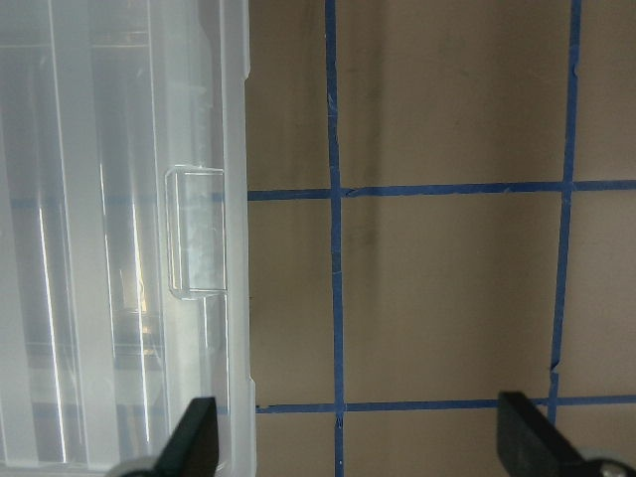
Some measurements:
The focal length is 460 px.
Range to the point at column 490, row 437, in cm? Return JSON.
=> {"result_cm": 52.4}
